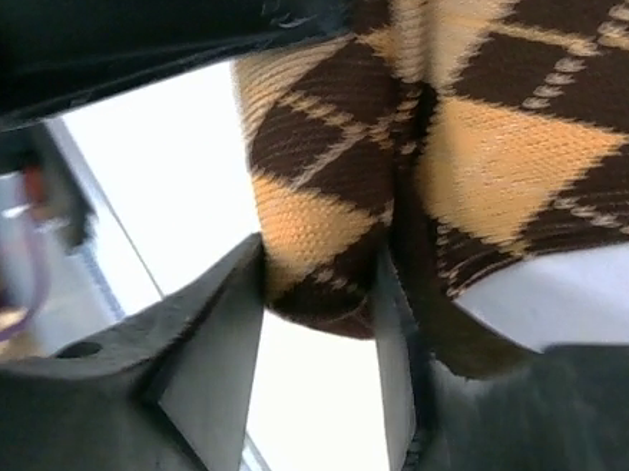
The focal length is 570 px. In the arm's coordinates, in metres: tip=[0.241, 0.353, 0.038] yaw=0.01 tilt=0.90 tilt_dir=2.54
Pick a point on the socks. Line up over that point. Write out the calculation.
Socks: pixel (357, 225)
Spot straight below the gripper: (378, 220)
Error right in the picture ≈ 0.021 m, after correcting for the viewing angle (in raw pixels, the point is left of the landing spot)
Error up in the picture ≈ 0.018 m
Picture right, in the arm's axes = (cos(yaw), sin(yaw)) = (cos(0.01), sin(0.01)) = (1.000, 0.010)
Picture up, in the arm's axes = (-sin(yaw), cos(yaw)) = (-0.010, 1.000)
Move = error right × picture right + error up × picture up = 0.021 × (1.000, 0.010) + 0.018 × (-0.010, 1.000) = (0.021, 0.018) m
New position = tip + move = (0.241, 0.353) + (0.021, 0.018) = (0.262, 0.371) m
Distance to move = √(0.021² + 0.018²) = 0.028 m
Lined up before the move (within 0.02 m)? 0.028 ≥ 0.02, so no
